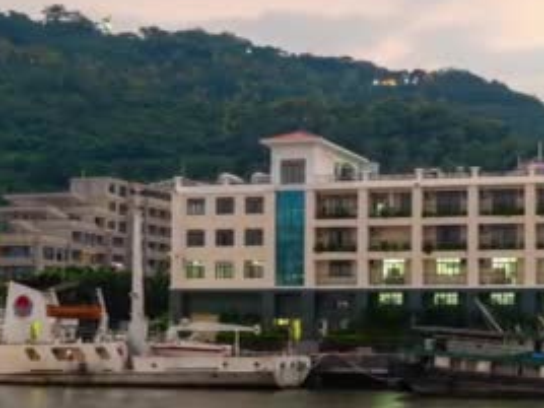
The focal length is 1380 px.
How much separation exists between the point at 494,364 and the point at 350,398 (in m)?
6.51

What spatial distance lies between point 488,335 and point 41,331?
21592 mm

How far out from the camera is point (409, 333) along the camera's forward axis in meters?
79.5

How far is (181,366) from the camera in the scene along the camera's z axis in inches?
2559

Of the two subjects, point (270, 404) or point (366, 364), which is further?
point (366, 364)

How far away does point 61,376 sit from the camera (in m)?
66.1

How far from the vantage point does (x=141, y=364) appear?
65.4m

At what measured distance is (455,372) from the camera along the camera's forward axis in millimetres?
61248

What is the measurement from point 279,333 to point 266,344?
3.16 metres

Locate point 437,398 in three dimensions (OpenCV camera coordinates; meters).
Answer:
(7.21, 8.49, 60.58)

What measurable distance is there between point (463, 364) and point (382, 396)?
3.99 meters

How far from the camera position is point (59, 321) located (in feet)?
233

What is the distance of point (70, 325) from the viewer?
71.4 metres

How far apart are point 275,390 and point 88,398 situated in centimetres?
980

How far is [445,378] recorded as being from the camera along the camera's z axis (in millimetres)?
61523

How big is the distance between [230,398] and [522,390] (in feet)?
41.8

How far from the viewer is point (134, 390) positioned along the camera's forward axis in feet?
211

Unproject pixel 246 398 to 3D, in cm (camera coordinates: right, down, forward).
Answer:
(-108, 829, 5893)

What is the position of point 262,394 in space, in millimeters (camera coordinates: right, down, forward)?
(-412, 8521, 61885)
